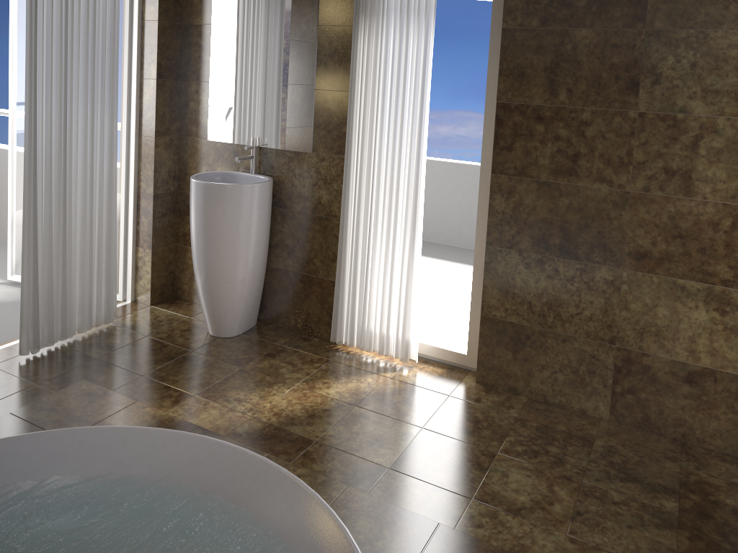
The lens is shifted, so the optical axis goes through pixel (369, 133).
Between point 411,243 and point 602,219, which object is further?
point 411,243

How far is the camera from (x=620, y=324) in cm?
282

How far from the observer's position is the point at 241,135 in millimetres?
3769

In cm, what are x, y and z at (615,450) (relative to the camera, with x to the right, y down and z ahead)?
(104, 134, 263)

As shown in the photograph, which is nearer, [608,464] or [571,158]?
[608,464]

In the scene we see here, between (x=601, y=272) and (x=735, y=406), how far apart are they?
0.74 meters

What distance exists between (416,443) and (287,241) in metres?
1.42

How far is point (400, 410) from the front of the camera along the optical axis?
2.85 m

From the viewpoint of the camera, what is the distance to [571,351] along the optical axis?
292 centimetres

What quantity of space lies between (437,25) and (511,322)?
15211 mm

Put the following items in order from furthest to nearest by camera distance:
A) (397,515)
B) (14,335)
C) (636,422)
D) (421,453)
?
(14,335)
(636,422)
(421,453)
(397,515)

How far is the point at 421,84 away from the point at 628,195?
111 cm

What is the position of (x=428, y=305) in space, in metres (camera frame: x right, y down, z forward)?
(0.41, 1.19, 4.29)

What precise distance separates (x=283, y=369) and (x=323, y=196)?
93cm

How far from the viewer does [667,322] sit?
2.73 metres

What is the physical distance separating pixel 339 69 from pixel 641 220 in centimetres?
170

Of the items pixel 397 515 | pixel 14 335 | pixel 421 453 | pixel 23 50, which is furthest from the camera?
pixel 23 50

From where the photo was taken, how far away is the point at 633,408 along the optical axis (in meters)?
2.81

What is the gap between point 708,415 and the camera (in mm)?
2670

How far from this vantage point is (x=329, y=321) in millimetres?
3549

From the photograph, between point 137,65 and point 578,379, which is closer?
point 578,379

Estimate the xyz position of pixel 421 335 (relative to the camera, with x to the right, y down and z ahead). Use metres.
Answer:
(0.32, 1.23, 3.78)

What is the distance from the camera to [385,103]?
3.29 metres
